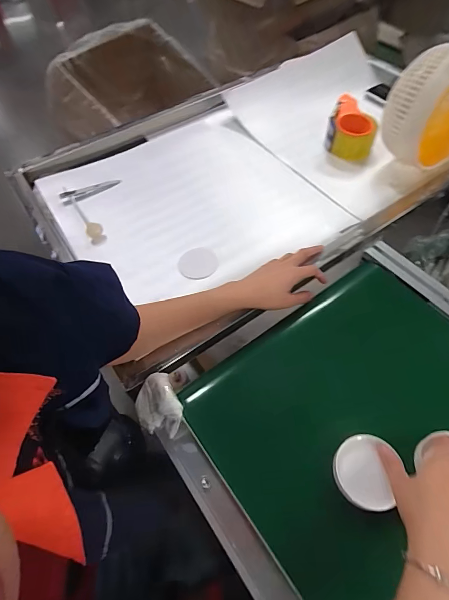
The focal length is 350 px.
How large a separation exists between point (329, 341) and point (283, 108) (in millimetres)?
665

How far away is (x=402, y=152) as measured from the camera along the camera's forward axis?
2.302 feet

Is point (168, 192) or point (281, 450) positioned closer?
point (281, 450)

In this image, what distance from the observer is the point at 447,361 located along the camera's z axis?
2.001 ft

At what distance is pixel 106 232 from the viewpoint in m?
0.702

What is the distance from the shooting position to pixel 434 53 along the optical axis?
0.623 meters

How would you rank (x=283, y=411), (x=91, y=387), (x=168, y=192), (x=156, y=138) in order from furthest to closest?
(x=156, y=138) > (x=168, y=192) > (x=283, y=411) > (x=91, y=387)

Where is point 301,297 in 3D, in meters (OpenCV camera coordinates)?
(0.121, -0.004, 0.552)

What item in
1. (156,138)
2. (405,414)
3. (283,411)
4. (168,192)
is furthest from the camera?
(156,138)

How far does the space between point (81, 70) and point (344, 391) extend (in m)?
1.381

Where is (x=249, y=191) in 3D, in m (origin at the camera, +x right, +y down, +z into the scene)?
(0.054, -0.238, 0.765)

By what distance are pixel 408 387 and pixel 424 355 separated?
65 mm

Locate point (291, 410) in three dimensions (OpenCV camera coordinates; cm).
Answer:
(13.2, 21.9, 69.3)

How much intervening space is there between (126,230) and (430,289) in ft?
1.857

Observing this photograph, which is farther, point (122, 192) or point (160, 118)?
point (160, 118)

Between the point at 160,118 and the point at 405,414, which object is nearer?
the point at 405,414

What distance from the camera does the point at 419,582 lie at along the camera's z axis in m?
0.288

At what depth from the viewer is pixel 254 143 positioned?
85.8cm

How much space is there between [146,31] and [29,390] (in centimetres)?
172.9

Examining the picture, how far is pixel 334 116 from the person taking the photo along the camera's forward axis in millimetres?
793

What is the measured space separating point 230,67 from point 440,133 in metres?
1.275

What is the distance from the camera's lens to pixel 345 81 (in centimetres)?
95.9

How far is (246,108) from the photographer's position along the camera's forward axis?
946 millimetres
